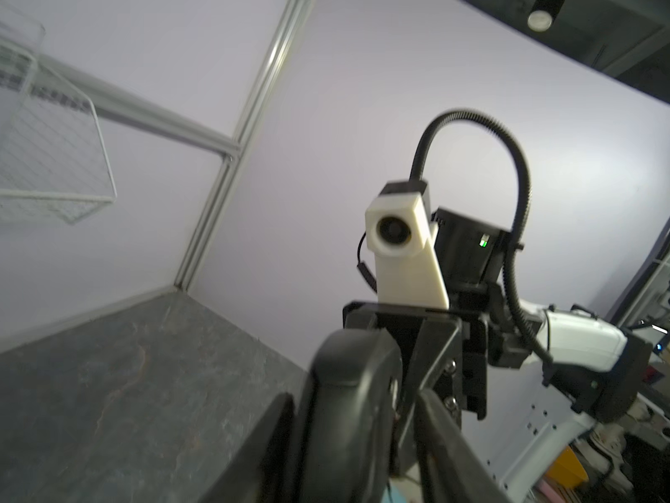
Q: Does the camera see pixel (253, 321) from a shorter distance than pixel (553, 168)? Return a boolean.
A: False
Q: Does the camera see pixel (570, 250) from a shorter distance than pixel (171, 459)? Return a boolean.
A: False
Q: Does the camera see pixel (440, 305) from a shorter distance than pixel (189, 186)? Return a boolean.
A: True
Q: In this image, is pixel (346, 211) over 40 centimetres away from the camera? Return a boolean.
A: True
